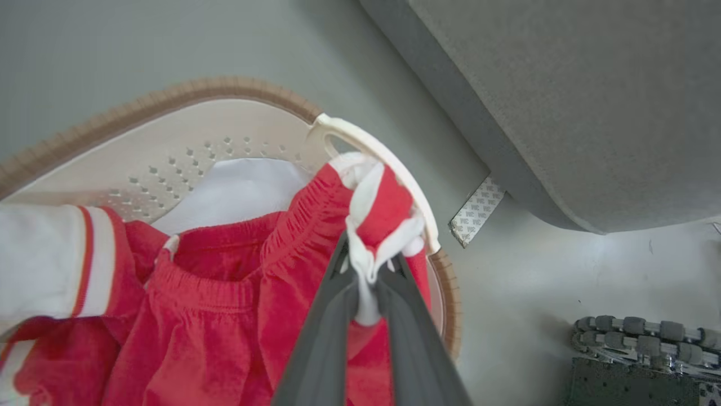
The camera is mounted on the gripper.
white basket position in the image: <185, 141>
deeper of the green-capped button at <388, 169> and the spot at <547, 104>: not in this picture
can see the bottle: 0
